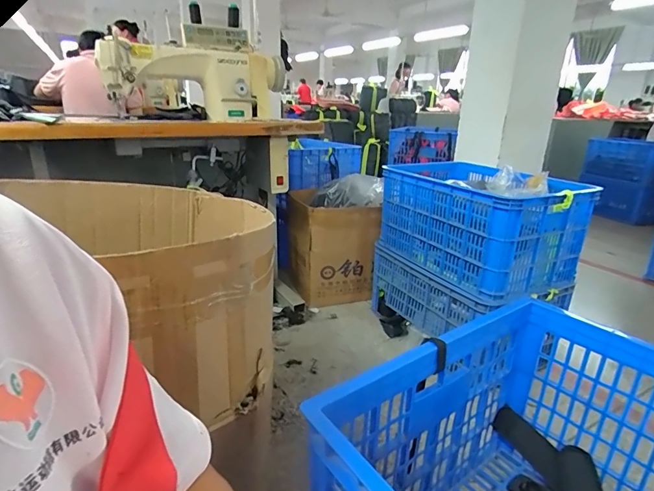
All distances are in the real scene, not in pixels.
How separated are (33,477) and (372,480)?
388 mm

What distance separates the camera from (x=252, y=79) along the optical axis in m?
1.308

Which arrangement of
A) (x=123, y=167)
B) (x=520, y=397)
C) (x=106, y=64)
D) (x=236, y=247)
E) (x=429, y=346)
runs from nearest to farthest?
(x=236, y=247) < (x=429, y=346) < (x=520, y=397) < (x=106, y=64) < (x=123, y=167)

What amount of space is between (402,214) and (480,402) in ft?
2.265

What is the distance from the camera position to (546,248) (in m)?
1.114

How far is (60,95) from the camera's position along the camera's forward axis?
2.195m

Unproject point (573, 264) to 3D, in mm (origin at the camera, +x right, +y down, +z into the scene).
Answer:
(755, 59, 1215)

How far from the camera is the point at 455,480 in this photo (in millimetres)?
879

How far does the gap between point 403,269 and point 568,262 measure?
502 mm

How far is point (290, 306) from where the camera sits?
1506 mm

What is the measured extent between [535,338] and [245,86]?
1100mm

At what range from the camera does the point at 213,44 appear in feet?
4.404

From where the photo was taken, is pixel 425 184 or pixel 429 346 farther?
pixel 425 184

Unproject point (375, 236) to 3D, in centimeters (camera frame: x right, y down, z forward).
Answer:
(19.3, -3.7, 158.4)

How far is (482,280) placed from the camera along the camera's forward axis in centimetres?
111.2

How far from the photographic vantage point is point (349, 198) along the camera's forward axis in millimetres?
1631

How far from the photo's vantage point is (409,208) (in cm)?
134.2

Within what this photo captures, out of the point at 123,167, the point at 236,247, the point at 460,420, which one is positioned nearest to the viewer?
the point at 236,247

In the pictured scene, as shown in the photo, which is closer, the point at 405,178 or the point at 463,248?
the point at 463,248

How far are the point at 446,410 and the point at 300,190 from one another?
116.3 cm

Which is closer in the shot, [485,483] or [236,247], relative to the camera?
[236,247]

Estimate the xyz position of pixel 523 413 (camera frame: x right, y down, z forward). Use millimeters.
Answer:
(451, 386, 914)

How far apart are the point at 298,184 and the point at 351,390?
1.245m
